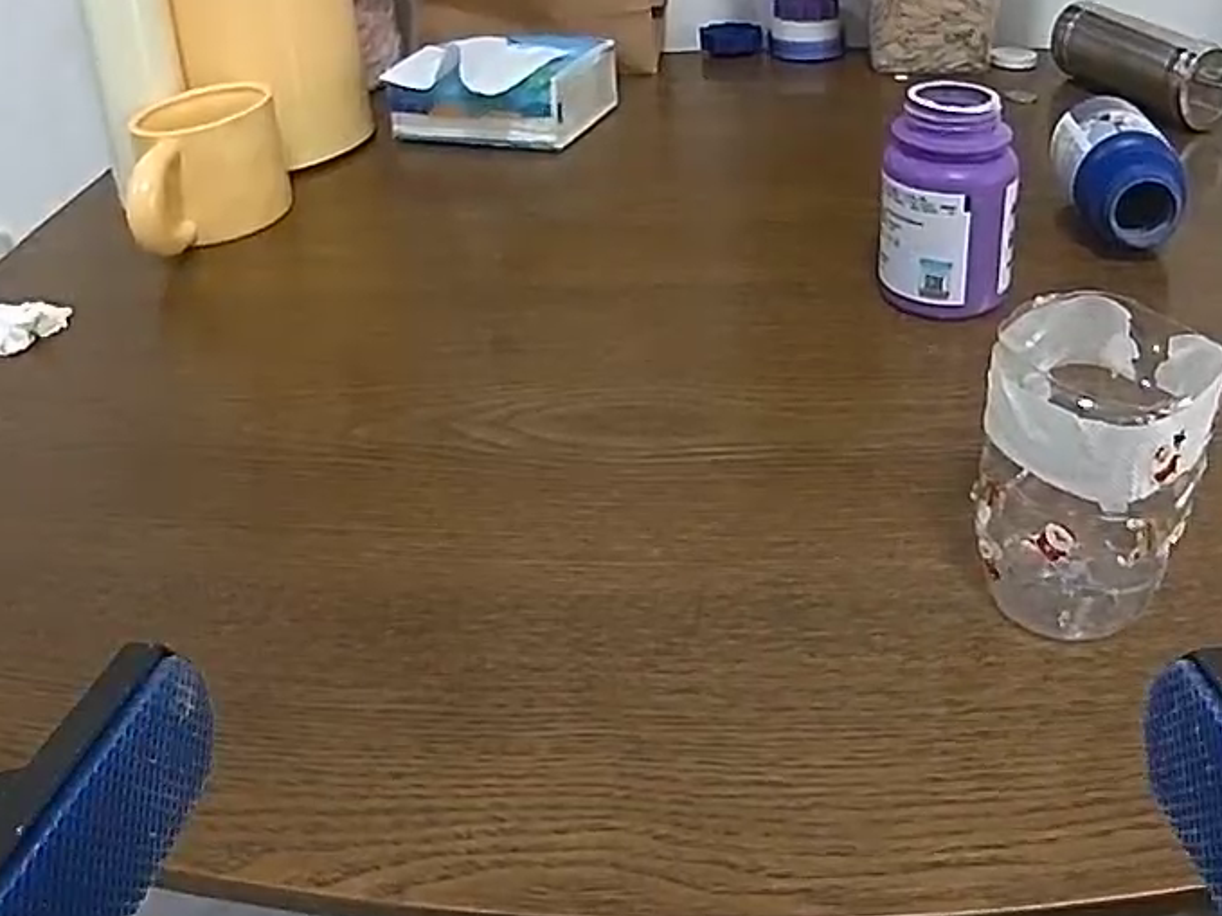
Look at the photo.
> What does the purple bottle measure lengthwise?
0.107 m
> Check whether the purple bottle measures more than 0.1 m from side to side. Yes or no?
No
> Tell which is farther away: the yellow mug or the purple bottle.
The yellow mug
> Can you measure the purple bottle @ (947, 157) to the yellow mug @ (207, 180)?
0.421 m
